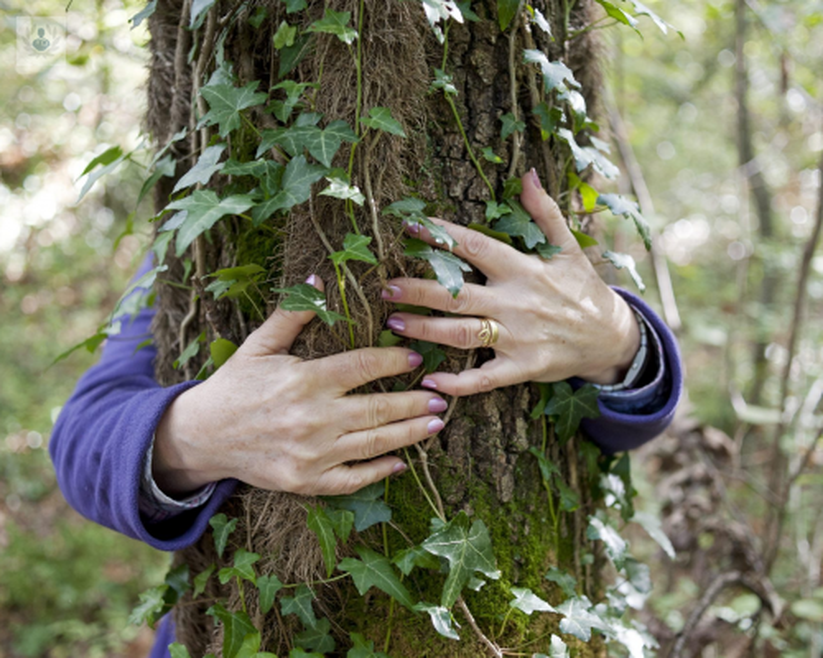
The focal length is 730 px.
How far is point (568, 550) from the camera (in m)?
0.534
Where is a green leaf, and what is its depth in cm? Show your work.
Position in the image: (463, 553)
Edges: (450, 607), (464, 512)
Size in the image = √((464 − 450)² + (607 − 512)²) = 96 px
Real size ≈ 6.0 cm
Distance = focal length × real size / size in the image = 730 × 6.0 / 96 = 45.6 cm
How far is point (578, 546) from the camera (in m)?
0.541
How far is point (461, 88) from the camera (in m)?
0.482
